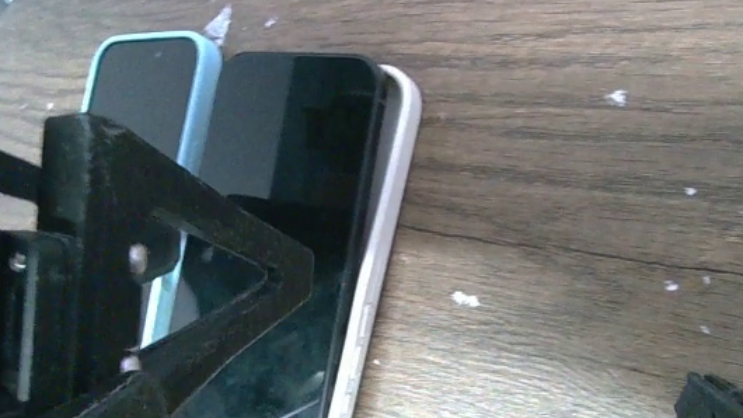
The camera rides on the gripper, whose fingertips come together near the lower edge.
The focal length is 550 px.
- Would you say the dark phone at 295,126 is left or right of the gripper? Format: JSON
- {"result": "left"}
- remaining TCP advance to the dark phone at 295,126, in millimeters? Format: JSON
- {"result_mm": 117}
